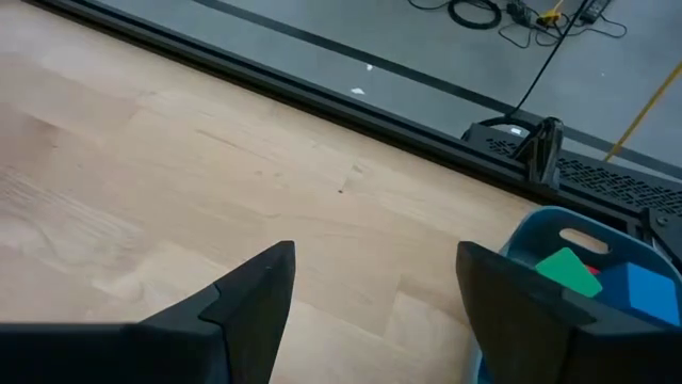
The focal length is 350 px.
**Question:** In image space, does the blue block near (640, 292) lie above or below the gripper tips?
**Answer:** below

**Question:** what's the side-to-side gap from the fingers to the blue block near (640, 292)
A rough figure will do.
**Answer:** 16 cm to the right

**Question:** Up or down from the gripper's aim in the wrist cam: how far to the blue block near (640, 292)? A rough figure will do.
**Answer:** 7 cm down

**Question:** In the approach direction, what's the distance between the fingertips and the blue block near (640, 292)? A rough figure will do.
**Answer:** 7 cm

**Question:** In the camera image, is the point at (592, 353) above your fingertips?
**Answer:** no

